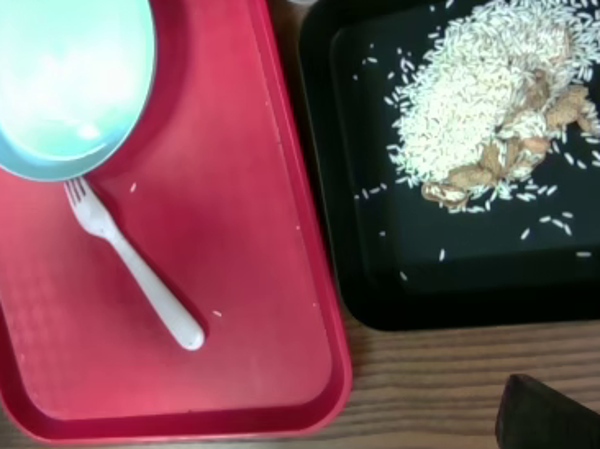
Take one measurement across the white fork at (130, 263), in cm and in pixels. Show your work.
Real span ≈ 15.5 cm
Edges: (66, 182), (197, 348)
Apparent span = sqrt((197 - 66)^2 + (348 - 182)^2) = 211 px
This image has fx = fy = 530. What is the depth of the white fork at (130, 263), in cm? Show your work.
Depth = focal length * real span / apparent span = 530 * 15.5 / 211 = 38.9 cm
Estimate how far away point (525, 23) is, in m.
0.280
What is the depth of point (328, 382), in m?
0.347
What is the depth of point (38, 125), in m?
0.399
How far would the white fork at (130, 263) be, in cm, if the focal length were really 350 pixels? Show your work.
Depth = focal length * real span / apparent span = 350 * 15.5 / 211 = 25.7 cm
